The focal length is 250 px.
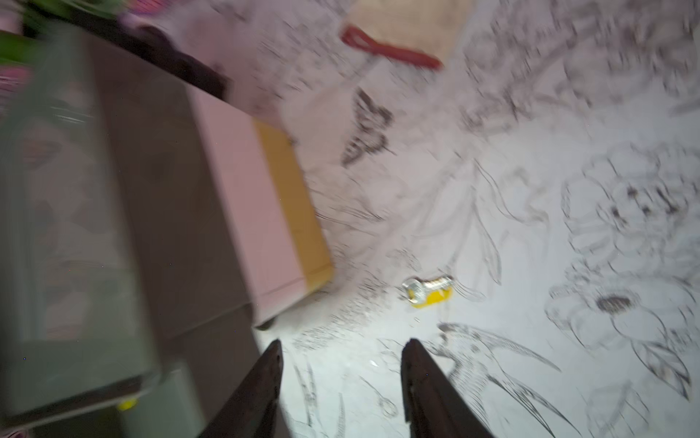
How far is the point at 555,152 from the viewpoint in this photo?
234 millimetres

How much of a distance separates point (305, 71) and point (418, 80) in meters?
0.153

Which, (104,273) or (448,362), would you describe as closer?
(104,273)

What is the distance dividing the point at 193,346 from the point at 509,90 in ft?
1.080

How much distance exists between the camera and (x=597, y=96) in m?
0.223

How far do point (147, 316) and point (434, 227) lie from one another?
252mm

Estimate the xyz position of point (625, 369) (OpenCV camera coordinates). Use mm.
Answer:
(248, 127, 217)

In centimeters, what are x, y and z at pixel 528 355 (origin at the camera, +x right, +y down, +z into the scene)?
(18.2, 12.8, 24.2)

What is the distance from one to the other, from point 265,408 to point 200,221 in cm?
12.8

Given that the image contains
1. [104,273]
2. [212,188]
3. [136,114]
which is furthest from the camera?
[212,188]

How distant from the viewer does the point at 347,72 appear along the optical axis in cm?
31.1

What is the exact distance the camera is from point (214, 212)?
0.178 meters

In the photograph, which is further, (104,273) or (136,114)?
(136,114)

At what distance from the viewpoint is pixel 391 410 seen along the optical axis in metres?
0.291

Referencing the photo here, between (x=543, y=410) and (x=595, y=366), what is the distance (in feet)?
0.201

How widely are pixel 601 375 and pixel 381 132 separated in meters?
0.304

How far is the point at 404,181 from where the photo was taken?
0.937ft

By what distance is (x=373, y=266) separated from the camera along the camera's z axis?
29.9 cm

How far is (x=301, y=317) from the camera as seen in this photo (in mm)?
336

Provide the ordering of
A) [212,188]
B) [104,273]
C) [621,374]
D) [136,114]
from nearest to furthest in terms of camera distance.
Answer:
[104,273]
[136,114]
[212,188]
[621,374]

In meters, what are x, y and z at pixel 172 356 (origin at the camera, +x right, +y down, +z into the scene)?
(-0.086, 0.066, 0.123)

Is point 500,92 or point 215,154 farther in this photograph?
point 500,92

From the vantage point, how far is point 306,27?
1.091 ft
